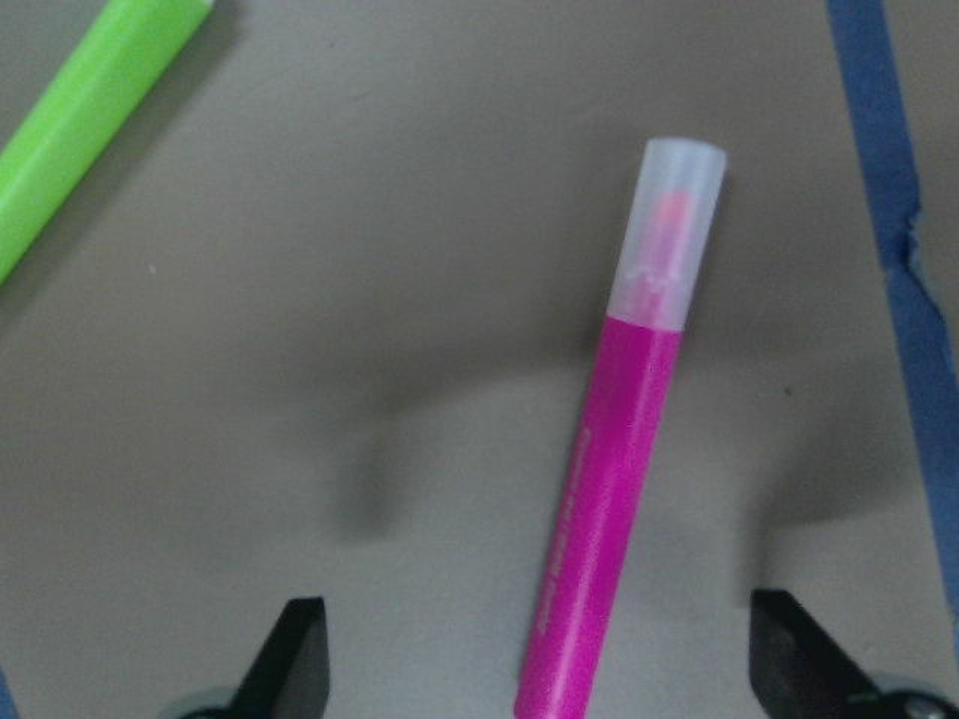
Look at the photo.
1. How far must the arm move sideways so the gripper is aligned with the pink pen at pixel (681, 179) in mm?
Approximately 25 mm right.
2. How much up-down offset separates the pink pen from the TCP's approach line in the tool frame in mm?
Around 94 mm up, I think.
